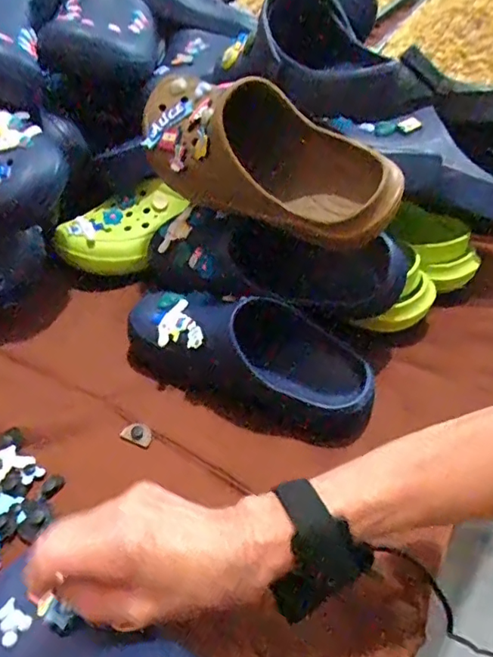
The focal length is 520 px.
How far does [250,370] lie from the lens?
0.48m

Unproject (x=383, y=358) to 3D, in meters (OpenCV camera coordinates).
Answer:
(0.146, 0.032, 0.549)

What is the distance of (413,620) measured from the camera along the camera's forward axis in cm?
37.8

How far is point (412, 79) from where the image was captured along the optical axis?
29.19 inches

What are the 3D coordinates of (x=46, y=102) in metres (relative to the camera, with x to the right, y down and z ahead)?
(-0.235, -0.266, 0.608)

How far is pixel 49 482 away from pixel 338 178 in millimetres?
379

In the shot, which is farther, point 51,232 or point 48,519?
point 51,232

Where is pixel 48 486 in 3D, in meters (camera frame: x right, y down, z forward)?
(-0.176, 0.141, 0.460)

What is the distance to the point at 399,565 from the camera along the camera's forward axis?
394 millimetres

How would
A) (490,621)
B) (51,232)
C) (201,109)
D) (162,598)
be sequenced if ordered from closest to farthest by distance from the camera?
(162,598), (201,109), (51,232), (490,621)

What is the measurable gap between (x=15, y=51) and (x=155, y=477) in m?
0.48

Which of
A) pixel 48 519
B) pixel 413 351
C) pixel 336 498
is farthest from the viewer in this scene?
pixel 413 351

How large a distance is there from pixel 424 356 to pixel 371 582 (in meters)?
0.26

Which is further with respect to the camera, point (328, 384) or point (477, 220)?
point (477, 220)

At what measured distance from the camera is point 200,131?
0.47m

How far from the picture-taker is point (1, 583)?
34.9 centimetres

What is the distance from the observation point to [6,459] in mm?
476

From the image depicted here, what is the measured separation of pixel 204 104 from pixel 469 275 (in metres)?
0.34

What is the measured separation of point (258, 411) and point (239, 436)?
32 mm

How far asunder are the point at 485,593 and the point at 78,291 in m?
0.85

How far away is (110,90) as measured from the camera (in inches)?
25.79

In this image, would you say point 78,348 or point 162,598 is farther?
point 78,348

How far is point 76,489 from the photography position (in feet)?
1.50
